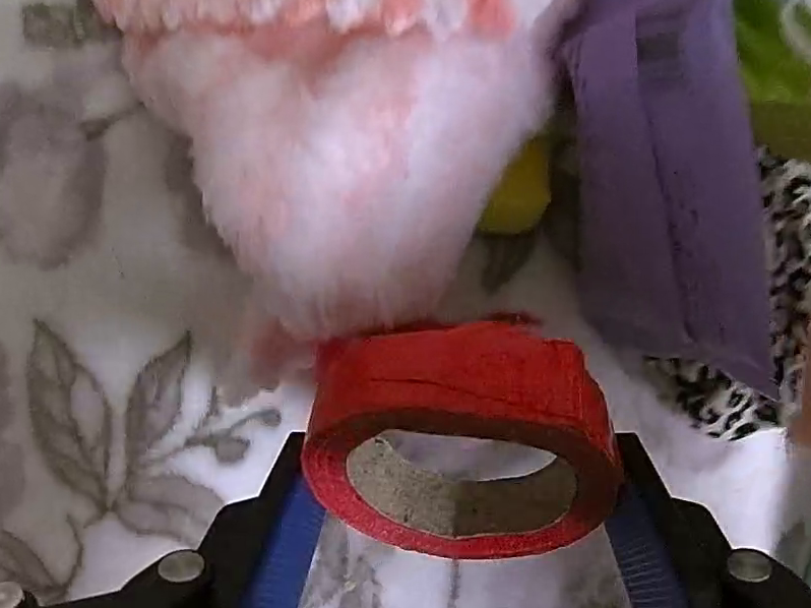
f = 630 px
is the red tape roll thinner than 2 centimetres across

No

distance the purple packet at (672, 216) and the red tape roll at (497, 380)
(Unit: centimetres) A rough figure will do. Write numbers in words.

Six centimetres

Would you say the red tape roll or the purple packet is farther from the camera?

The purple packet

